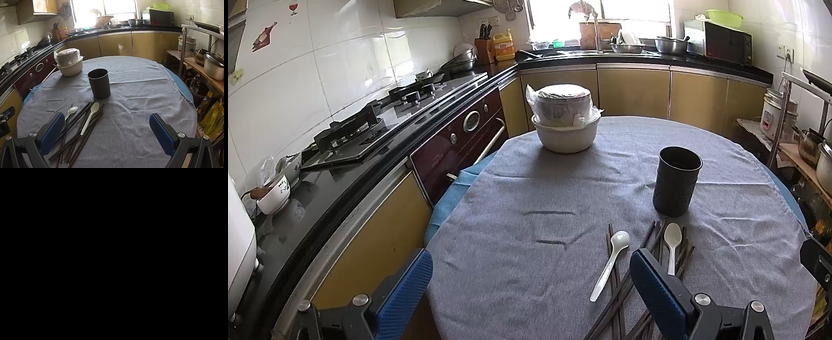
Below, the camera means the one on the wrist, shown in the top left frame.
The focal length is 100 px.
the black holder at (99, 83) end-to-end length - 12.7 centimeters
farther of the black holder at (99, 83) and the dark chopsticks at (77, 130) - The black holder
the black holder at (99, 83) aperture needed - 7.4 centimeters
